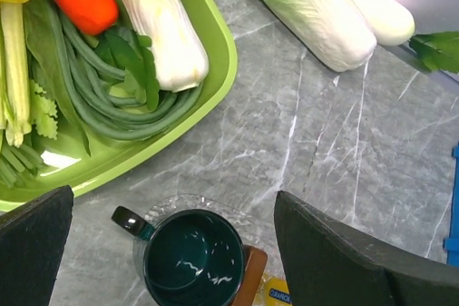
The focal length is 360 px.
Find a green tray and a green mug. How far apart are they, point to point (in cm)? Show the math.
Green tray: at (75, 170), depth ≈ 35.7 cm
Green mug: at (189, 254), depth ≈ 36.9 cm
Offset across the image ≈ 14.4 cm
Depth offset = 36.9 - 35.7 = 1.2 cm
Straight-line distance = √(offset across the image² + depth offset²) = √(14.4² + 1.2²) = 14.4 cm
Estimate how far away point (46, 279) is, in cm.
12.4
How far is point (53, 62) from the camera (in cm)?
32.6
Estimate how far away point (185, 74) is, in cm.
33.5
